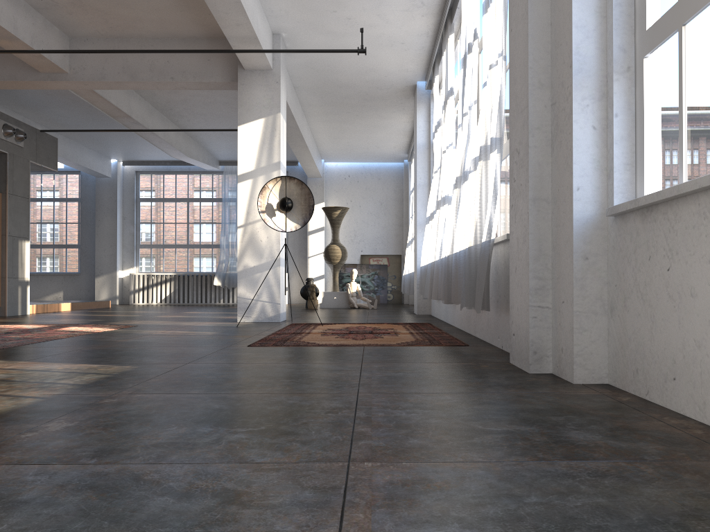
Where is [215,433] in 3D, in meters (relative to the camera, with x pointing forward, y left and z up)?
(2.03, 0.55, -0.51)

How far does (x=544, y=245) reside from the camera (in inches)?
135

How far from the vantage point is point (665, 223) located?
8.06 ft

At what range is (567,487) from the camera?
1.48m

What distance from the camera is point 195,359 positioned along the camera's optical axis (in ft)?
13.4

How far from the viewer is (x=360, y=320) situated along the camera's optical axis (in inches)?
346

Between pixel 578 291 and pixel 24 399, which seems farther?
pixel 578 291

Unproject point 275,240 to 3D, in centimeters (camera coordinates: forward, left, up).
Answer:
(842, 145, 53)

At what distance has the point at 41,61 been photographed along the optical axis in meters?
8.13

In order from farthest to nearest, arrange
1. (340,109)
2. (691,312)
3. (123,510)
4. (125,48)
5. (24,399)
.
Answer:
(340,109) → (125,48) → (24,399) → (691,312) → (123,510)

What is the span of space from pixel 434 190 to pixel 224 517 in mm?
8390

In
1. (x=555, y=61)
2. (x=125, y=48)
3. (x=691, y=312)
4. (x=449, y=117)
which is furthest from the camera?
(x=125, y=48)

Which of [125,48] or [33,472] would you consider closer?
[33,472]

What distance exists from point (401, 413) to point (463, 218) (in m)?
3.27

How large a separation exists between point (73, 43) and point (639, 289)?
28.4 feet

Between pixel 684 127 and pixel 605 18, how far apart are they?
882 millimetres

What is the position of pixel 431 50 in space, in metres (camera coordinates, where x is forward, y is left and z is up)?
(9.04, -0.74, 3.38)

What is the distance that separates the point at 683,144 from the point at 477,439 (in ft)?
5.02

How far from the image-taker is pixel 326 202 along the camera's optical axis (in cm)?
1734

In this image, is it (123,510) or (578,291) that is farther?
(578,291)

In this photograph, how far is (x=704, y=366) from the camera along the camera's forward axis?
217cm

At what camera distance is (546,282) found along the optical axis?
3.42 metres

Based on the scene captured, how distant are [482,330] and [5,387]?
12.4 feet
